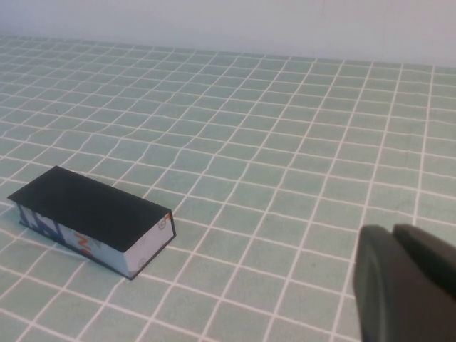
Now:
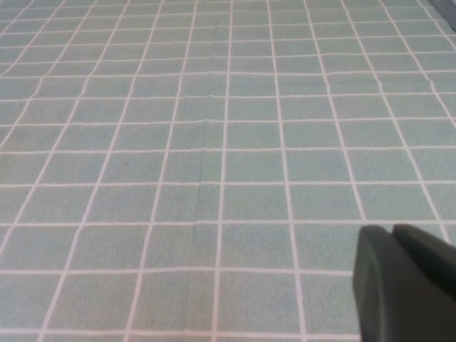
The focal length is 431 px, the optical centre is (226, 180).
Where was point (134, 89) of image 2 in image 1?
[325, 189]
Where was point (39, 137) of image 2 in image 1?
[243, 219]
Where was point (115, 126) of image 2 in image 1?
[305, 223]
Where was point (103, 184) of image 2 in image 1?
[293, 280]
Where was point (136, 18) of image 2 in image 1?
[332, 113]
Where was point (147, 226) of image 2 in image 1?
[328, 335]
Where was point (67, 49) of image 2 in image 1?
[270, 136]
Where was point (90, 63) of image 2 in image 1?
[289, 154]
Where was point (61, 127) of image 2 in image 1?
[261, 214]
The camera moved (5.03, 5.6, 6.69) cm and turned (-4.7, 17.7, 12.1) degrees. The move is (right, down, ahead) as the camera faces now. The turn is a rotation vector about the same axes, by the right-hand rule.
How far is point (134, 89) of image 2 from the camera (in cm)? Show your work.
Same point in image 1: (325, 189)
Lens distortion: small
With the camera's turn undone = (325, 189) rotated by (4.7, -17.7, -12.1) degrees = (187, 147)
Shift in y = 147 − 89 = 58 px
Pixels from centre = 147 − 180 = -33 px
Depth = (focal length × move down − pixels from centre × move ahead) ÷ shift = (431 × 5.6 − (-33) × 6.69) ÷ 58 = (2413.6 − (-220.77)) ÷ 58 = 2634.37 ÷ 58 = 45.4 cm
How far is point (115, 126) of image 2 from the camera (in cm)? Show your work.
Same point in image 1: (305, 223)
Lens distortion: small
With the camera's turn undone = (305, 223) rotated by (4.7, -17.7, -12.1) degrees = (175, 184)
Shift in x = 175 − 115 = 60 px
Pixels from centre = 175 − 226 = -51 px
Depth = (focal length × move right − pixels from centre × move ahead) ÷ shift = (431 × 5.03 − (-51) × 6.69) ÷ 60 = (2167.93 − (-341.19)) ÷ 60 = 2509.12 ÷ 60 = 41.8 cm
